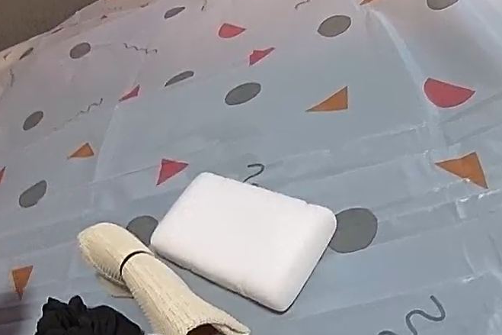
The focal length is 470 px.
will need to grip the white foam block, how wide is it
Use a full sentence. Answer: The real width of the white foam block is roughly 58 millimeters.
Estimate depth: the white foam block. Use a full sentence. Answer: The range from the camera to the white foam block is 234 millimeters.
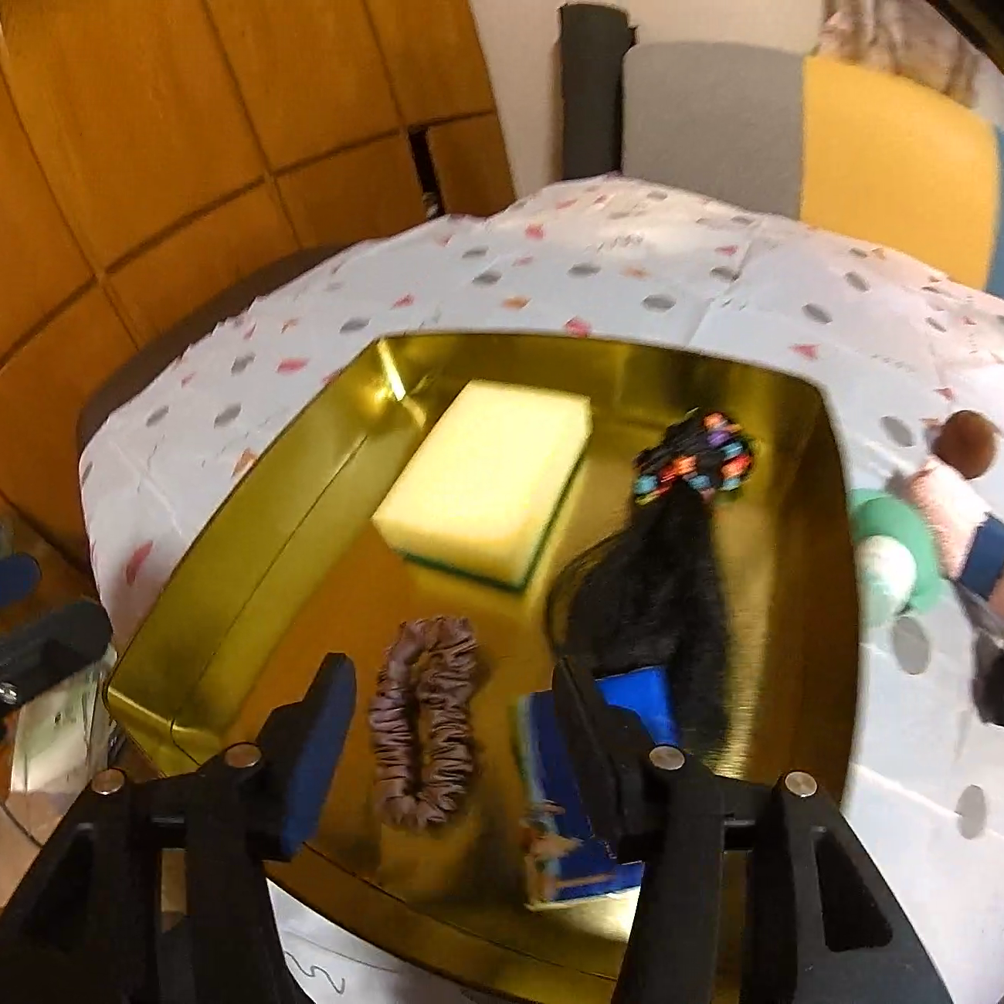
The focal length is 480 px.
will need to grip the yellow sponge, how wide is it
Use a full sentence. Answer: The real width of the yellow sponge is roughly 71 millimeters.
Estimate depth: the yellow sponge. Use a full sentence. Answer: The range from the camera to the yellow sponge is 203 millimeters.
